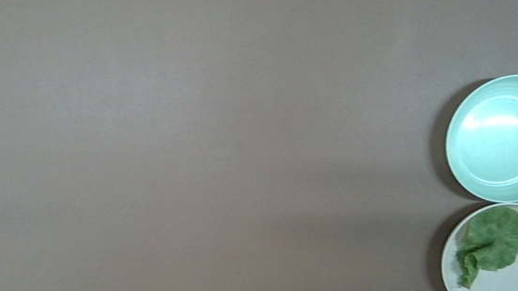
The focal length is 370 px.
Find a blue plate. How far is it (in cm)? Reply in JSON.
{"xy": [486, 143], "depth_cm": 58.2}
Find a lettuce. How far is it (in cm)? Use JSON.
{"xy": [491, 244], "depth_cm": 59.9}
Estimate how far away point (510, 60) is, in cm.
57.0
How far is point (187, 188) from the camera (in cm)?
61.7
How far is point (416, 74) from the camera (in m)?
0.58
